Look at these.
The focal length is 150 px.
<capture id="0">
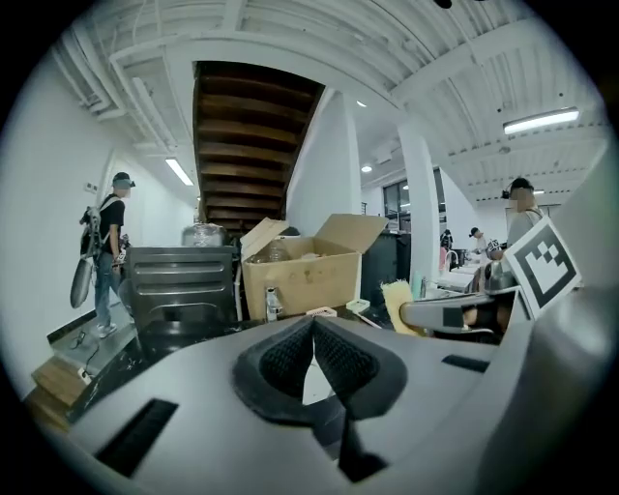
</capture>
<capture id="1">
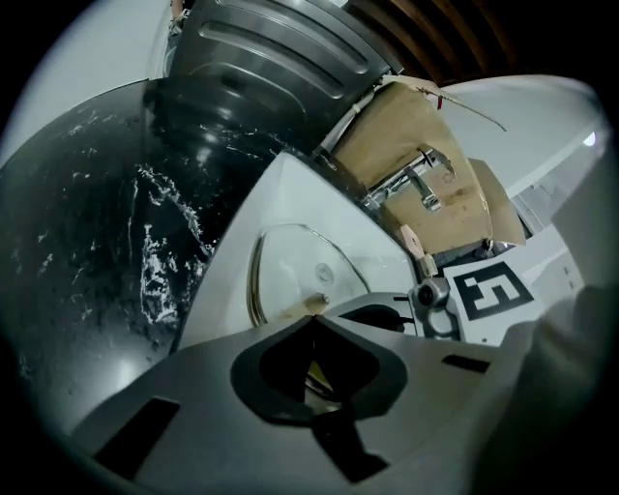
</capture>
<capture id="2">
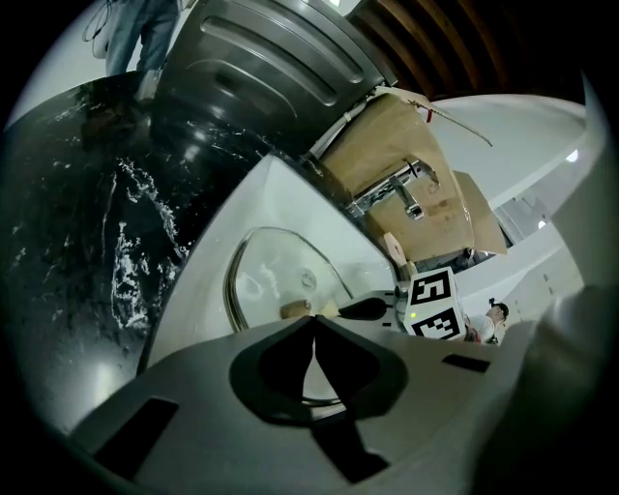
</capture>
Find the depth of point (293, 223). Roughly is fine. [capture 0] 2.2m
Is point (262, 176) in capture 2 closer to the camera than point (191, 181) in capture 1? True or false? False
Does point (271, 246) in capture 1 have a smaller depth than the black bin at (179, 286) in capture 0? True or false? True
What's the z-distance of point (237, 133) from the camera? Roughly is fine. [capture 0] 1.3m
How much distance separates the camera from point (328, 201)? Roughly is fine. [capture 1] 0.3m
